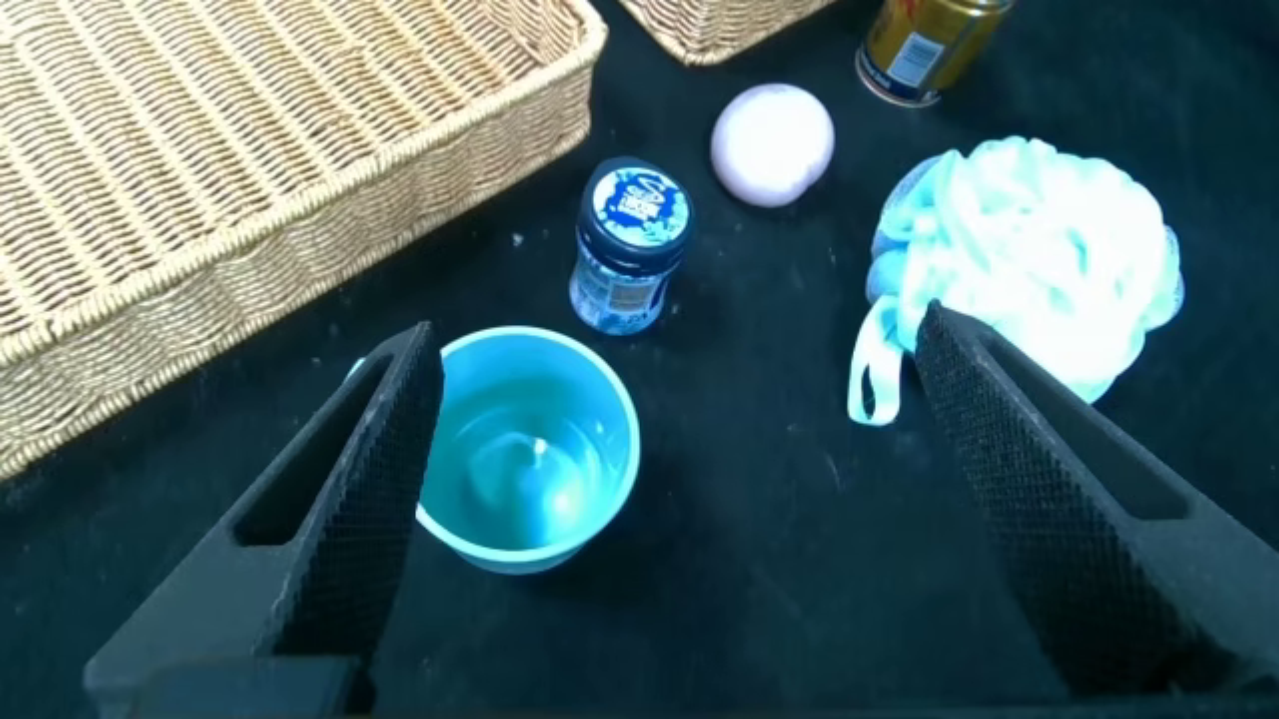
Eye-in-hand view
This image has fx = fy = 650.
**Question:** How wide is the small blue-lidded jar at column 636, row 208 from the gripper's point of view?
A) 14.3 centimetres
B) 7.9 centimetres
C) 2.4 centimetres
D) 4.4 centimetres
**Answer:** D

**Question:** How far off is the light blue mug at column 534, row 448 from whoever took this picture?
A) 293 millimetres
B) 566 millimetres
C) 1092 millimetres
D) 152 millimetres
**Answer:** A

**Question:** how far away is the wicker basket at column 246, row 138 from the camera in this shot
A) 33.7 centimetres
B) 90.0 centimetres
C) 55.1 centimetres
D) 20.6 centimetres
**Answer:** A

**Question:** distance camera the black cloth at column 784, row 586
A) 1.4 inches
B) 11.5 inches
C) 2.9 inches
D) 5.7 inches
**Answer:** B

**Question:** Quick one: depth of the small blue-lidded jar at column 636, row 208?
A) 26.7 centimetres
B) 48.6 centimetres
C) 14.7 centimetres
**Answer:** A

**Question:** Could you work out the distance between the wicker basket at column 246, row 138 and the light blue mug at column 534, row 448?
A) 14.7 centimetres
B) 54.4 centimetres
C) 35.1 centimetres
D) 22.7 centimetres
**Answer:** D

